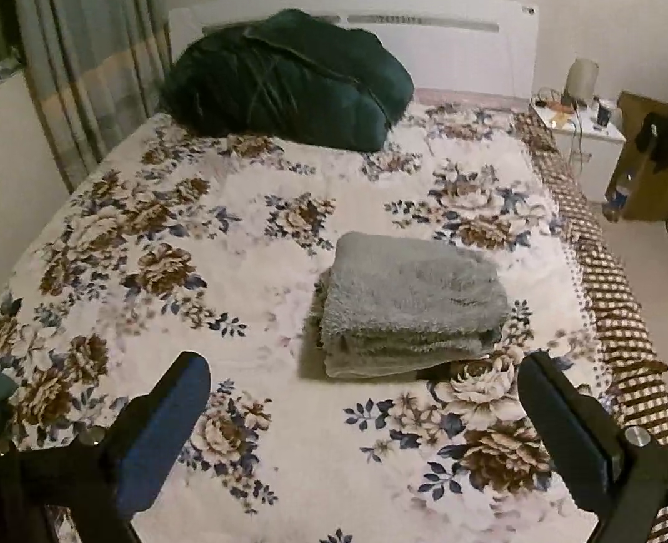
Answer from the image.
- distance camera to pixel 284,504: 52.7 centimetres
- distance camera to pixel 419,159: 116.8 centimetres
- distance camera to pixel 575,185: 104.9 centimetres
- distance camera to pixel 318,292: 81.2 centimetres
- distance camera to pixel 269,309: 78.5 centimetres
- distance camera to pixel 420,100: 150.3 centimetres
